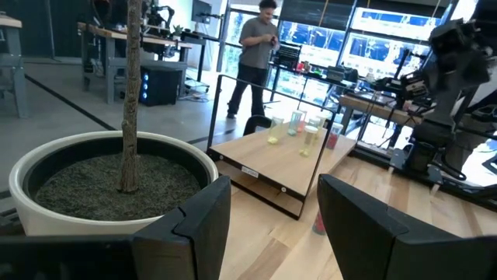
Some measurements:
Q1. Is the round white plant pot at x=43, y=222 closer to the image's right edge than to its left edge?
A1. No.

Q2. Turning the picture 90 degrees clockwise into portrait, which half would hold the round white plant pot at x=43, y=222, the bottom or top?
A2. Top.

